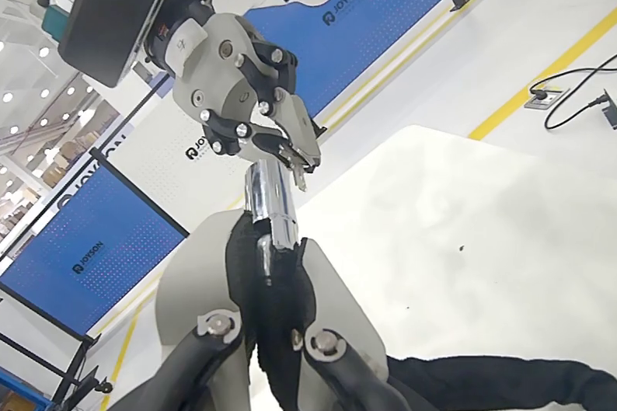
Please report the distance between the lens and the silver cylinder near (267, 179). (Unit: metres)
Approximately 0.132 metres.

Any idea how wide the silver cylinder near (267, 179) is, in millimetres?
Approximately 16 millimetres.

